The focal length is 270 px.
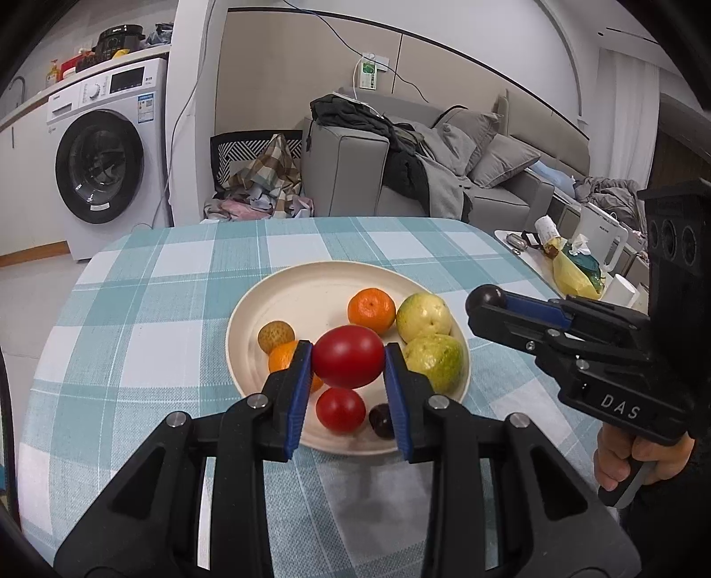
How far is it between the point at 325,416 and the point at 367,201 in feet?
2.974

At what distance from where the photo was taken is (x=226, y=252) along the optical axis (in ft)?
1.051

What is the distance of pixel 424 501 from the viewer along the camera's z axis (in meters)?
0.129

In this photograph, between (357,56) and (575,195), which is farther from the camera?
(575,195)

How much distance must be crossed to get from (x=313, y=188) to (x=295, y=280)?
1.010 m

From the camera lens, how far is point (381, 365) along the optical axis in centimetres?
11.2

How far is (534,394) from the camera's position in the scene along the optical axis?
0.202 m

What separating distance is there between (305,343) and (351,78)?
5.348 ft

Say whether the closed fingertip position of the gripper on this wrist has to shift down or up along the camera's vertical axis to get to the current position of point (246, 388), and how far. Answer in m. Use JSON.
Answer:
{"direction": "down", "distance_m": 0.038}

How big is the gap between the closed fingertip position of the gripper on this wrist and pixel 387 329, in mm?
107

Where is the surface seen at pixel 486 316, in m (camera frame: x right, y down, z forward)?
(0.075, 0.021, 0.134)

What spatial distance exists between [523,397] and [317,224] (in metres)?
0.356

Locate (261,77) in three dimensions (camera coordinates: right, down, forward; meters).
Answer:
(-0.462, -1.085, 1.124)

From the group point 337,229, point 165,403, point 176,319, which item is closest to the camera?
point 165,403

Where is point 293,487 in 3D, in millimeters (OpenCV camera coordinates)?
(-33, 130, 130)

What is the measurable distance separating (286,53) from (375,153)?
0.914 metres

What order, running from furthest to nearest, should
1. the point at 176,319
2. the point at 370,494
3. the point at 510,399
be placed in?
the point at 176,319
the point at 510,399
the point at 370,494

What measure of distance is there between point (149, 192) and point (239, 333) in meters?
1.018

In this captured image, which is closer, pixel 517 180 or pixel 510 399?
pixel 510 399

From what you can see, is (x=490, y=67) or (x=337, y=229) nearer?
(x=337, y=229)

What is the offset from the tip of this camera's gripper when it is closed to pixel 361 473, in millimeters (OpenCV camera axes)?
(10, 91, 14)

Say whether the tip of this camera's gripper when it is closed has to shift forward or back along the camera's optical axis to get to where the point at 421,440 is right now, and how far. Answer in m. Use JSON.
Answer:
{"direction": "back", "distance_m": 0.064}

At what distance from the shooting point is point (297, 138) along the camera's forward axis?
1.386 m

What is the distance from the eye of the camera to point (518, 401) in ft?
0.644

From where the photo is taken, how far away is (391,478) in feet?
0.469

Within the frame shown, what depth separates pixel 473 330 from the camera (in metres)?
0.139

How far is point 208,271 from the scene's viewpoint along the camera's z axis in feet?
0.934
